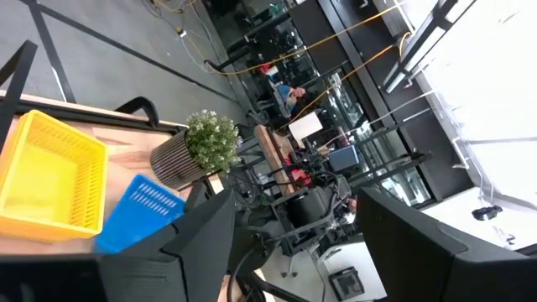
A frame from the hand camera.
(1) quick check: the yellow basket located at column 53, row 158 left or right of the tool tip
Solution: Left.
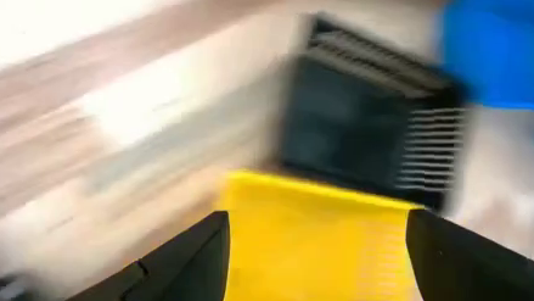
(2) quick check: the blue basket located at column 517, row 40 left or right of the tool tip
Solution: Right.
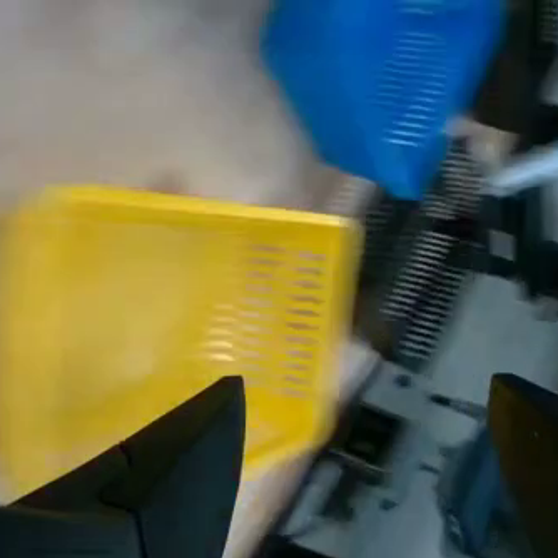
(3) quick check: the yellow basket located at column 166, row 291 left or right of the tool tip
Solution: Left.
